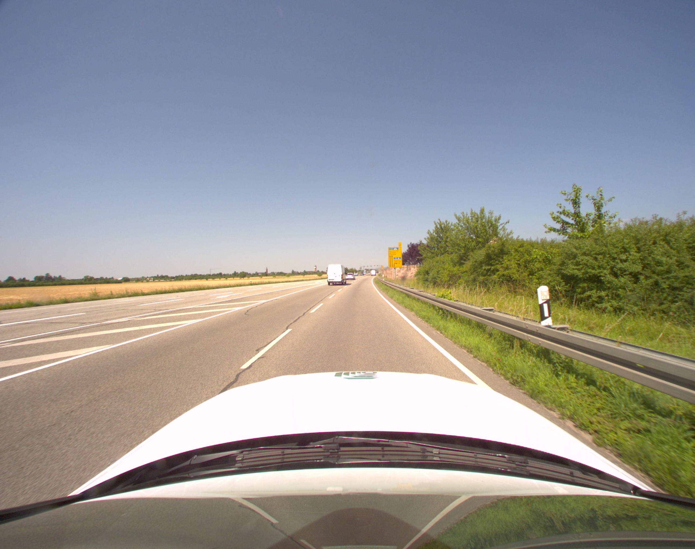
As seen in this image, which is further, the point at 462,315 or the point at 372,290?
the point at 372,290

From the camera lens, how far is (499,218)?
19391 mm

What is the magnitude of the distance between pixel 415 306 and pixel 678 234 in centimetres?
738

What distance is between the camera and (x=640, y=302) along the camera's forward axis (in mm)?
6552

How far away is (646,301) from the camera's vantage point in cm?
662

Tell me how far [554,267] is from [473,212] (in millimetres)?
12195

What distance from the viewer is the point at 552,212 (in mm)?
11022

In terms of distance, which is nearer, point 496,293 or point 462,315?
point 462,315

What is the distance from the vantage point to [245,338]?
6.25 m

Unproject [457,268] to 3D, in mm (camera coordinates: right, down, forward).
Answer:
(8022, -367, 19826)

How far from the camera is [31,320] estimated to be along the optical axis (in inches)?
356

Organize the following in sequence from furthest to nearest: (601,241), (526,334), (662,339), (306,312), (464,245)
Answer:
1. (464,245)
2. (306,312)
3. (601,241)
4. (662,339)
5. (526,334)

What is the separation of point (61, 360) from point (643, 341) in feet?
36.6

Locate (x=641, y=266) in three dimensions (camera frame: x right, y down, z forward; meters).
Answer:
(7.88, -0.17, 7.09)

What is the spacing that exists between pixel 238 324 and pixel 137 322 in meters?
3.51

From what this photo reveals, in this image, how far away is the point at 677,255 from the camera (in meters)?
6.00

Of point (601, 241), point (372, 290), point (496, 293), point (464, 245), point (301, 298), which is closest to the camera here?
point (601, 241)

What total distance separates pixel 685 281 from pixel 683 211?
2.51m

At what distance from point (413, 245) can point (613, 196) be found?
121 feet

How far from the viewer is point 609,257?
745cm

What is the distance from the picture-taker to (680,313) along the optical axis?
19.4 ft

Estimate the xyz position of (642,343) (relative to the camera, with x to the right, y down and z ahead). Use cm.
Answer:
(580, 139, 521)

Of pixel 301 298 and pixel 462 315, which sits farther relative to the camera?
pixel 301 298
